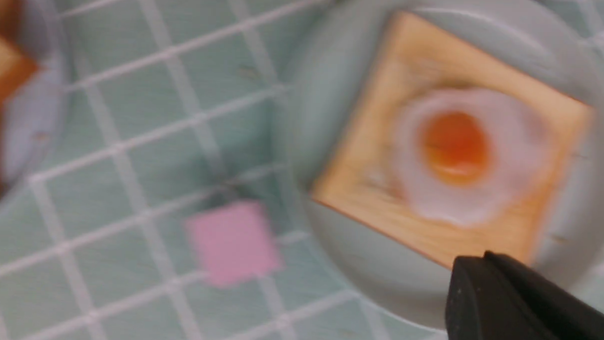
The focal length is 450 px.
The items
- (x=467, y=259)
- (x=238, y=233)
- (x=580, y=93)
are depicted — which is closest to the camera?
(x=467, y=259)

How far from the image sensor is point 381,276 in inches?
10.02

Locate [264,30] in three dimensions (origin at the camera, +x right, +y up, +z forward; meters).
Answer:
(-0.022, 0.084, 0.272)

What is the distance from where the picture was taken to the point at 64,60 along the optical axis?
0.864 ft

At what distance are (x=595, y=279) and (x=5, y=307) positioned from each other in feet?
1.114

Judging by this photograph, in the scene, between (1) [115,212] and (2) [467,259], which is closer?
(2) [467,259]

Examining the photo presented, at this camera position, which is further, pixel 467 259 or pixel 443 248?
pixel 443 248

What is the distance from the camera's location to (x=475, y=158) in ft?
0.783

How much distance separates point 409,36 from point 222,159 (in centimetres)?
12.6

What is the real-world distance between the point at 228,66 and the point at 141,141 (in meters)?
0.067

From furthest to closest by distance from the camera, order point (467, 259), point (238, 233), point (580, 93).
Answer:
point (580, 93)
point (238, 233)
point (467, 259)

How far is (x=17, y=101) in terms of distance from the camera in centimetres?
25.5

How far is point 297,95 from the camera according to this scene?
0.261 metres

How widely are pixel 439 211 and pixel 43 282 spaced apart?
224mm

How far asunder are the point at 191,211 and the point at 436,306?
14.8 cm

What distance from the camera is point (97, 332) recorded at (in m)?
0.254

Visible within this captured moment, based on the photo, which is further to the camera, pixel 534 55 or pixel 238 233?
pixel 534 55

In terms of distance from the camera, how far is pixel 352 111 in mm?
264

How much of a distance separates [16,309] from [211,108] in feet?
0.516

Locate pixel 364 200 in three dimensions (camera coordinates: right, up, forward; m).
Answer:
(0.034, -0.017, 0.244)

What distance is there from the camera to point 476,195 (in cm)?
24.0

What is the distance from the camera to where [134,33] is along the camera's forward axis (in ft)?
0.887

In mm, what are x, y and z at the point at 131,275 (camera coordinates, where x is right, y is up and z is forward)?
(-97, -60, 257)
